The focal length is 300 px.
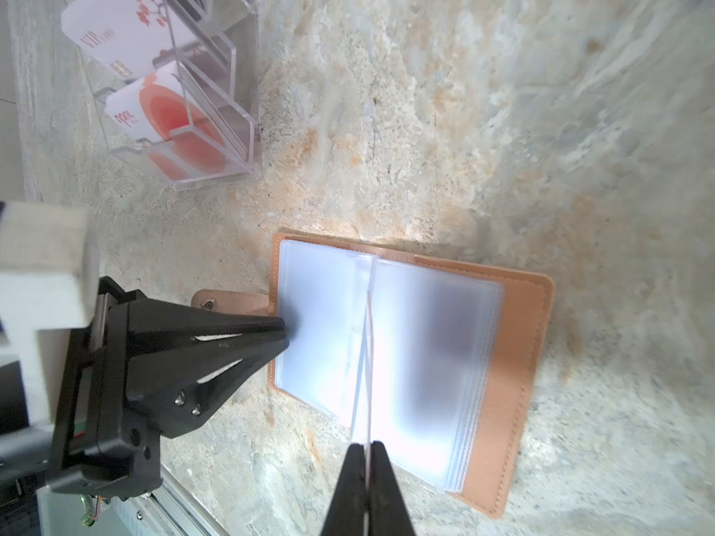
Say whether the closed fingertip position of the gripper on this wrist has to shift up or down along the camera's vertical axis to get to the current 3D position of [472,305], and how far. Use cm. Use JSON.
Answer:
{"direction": "up", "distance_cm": 3.9}

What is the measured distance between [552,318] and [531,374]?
1.00 inches

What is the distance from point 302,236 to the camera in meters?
0.19

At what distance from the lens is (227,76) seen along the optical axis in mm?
187

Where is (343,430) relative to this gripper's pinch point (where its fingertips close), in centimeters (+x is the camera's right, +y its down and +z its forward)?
(-1.1, 4.1, 9.5)

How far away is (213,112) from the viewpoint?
181 mm

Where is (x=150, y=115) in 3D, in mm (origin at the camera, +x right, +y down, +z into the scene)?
(-127, -87, 192)

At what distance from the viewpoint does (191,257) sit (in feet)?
0.86

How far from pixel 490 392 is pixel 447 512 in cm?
7.0

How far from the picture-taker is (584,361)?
0.396 ft

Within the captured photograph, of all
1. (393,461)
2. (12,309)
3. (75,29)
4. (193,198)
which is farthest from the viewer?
(193,198)

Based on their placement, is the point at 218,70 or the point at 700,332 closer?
the point at 700,332

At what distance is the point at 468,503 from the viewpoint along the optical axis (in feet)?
0.48

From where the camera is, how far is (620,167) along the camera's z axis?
112 millimetres

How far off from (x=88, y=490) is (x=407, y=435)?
0.16m

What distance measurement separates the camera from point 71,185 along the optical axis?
39.0cm

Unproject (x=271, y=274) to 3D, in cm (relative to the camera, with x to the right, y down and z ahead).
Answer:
(-5.9, 0.5, 20.7)

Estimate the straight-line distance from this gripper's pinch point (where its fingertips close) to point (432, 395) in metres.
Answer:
0.07

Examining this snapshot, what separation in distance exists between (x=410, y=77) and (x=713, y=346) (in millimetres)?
157

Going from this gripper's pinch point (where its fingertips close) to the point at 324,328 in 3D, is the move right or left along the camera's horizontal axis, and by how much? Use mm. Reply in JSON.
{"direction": "left", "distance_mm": 23}

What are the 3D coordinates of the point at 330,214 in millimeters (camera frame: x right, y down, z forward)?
(-16, -29, 182)

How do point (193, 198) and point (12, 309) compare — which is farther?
point (193, 198)

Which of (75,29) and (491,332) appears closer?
(491,332)

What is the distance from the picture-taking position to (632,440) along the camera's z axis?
114 mm

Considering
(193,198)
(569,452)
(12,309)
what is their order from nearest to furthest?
(12,309), (569,452), (193,198)

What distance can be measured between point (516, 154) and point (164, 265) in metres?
0.30

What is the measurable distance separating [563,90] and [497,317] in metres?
0.09
